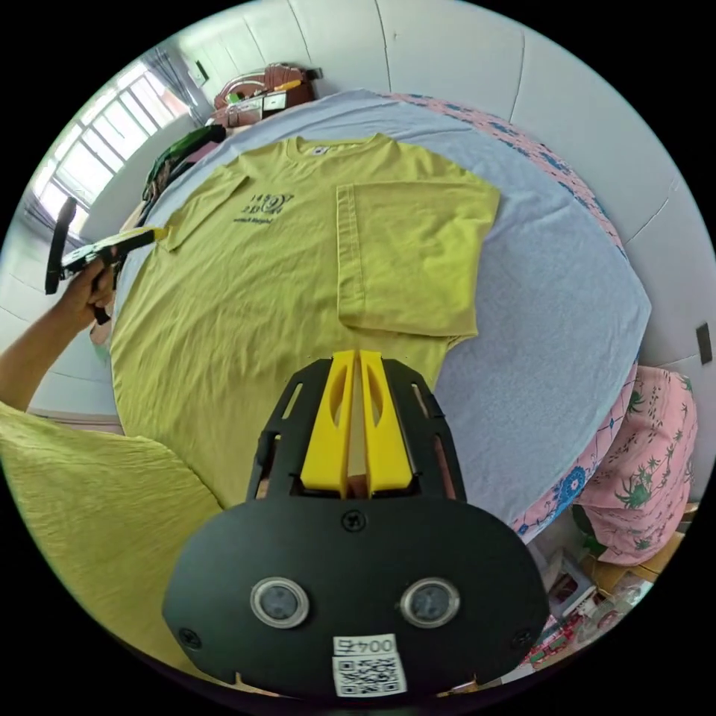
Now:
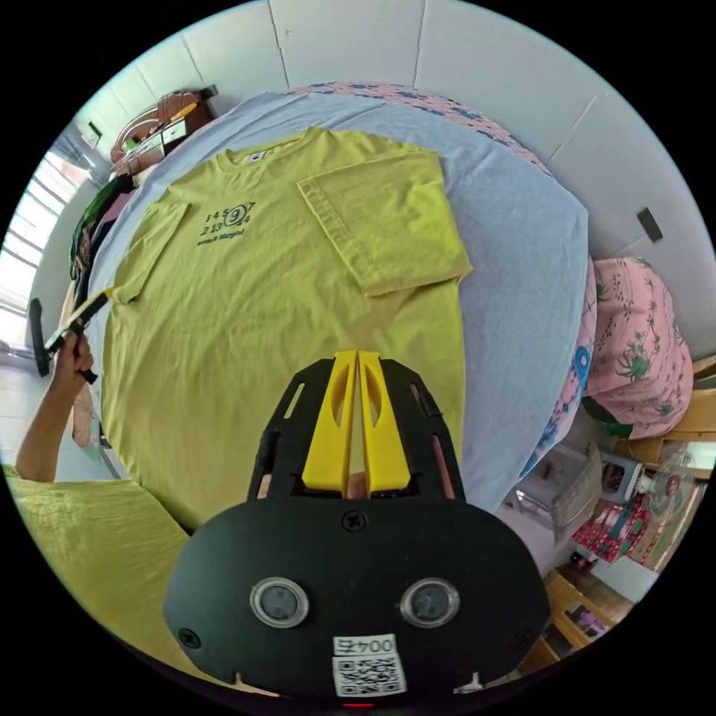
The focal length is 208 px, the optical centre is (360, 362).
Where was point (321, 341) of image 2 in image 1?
[281, 352]
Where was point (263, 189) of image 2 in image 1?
[307, 185]
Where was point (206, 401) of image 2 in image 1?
[183, 361]
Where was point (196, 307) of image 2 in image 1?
[208, 277]
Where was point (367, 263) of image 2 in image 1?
[357, 289]
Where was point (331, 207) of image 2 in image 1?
[355, 220]
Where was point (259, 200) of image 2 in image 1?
[298, 194]
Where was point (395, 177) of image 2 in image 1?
[439, 204]
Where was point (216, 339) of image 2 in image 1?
[209, 312]
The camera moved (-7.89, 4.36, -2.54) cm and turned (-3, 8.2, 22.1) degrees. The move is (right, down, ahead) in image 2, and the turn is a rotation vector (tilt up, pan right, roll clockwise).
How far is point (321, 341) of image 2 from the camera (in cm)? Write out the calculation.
Match in image 1: (281, 352)
Lens distortion: small
Corrected for the turn = (281, 352) rotated by (3, -8.2, -22.1) degrees = (246, 379)
Shift in x = 246 - 321 = -75 px
Pixels from centre = 246 - 360 = -114 px
Depth = (focal length × move right - pixels from centre × move ahead) / shift = (208 × (-7.89) - (-114) × (-2.54)) / (-75) = (-1641.12 - 289.56) / (-75) = -1930.68 / (-75) = 25.7 cm
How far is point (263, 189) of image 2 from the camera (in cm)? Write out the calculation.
Match in image 1: (307, 185)
Lens distortion: too large to triangulate
Depth ≈ 28.2 cm
